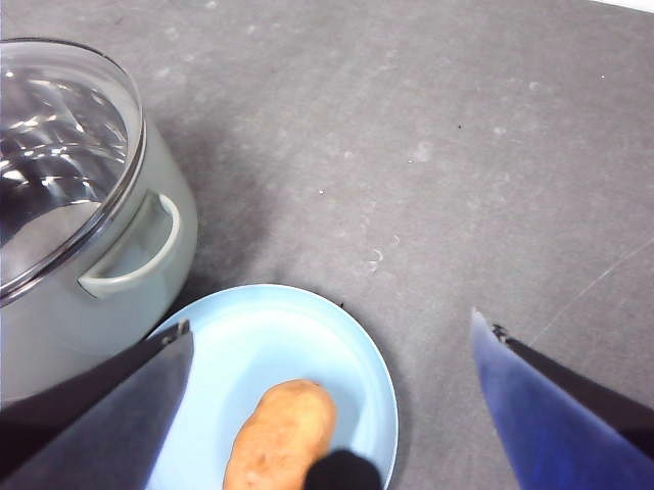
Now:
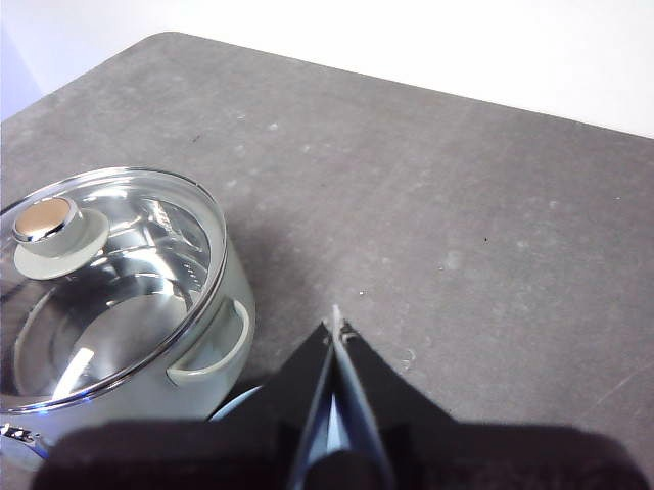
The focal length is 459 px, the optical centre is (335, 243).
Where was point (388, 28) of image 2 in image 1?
out of view
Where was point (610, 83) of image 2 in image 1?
out of view
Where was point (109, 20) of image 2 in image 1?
out of view
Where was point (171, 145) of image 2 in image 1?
[87, 30]
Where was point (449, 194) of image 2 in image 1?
[418, 78]
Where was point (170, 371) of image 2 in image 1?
[83, 279]
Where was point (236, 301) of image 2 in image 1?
[162, 195]
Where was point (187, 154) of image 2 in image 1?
[108, 40]
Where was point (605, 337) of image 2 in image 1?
[588, 225]
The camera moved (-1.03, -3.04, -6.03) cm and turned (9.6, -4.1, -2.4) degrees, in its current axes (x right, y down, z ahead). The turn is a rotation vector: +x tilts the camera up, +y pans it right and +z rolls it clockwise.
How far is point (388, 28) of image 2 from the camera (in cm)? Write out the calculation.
Same point in image 1: out of view, so can't triangulate
Estimated depth ≈ 74.2 cm
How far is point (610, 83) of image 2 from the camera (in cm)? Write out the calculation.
Same point in image 1: out of view, so can't triangulate
Estimated depth ≈ 63.5 cm
